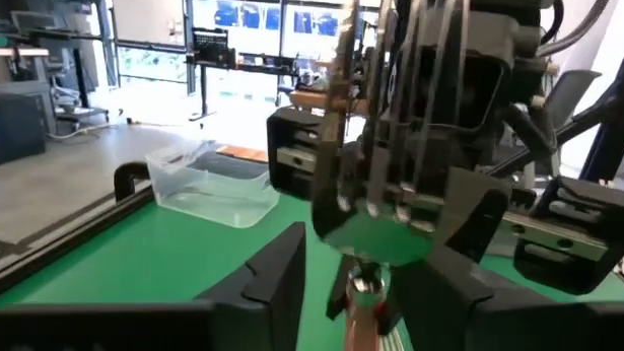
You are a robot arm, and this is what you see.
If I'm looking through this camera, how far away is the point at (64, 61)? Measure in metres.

That's 3.532 metres.

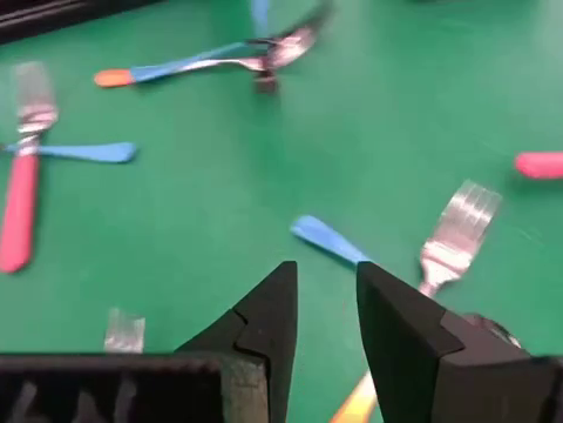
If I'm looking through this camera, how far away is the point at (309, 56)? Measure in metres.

That's 0.363 metres.

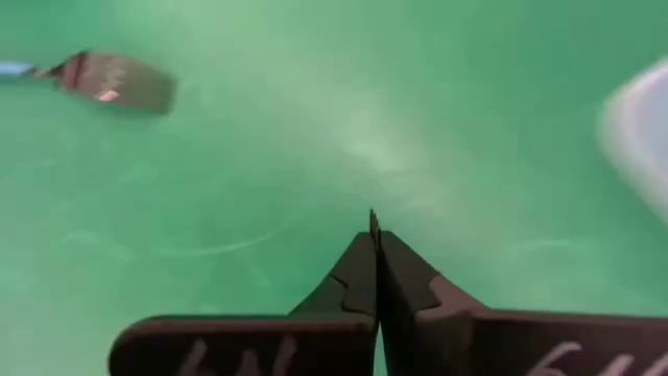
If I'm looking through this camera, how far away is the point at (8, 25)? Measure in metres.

That's 0.203 metres.

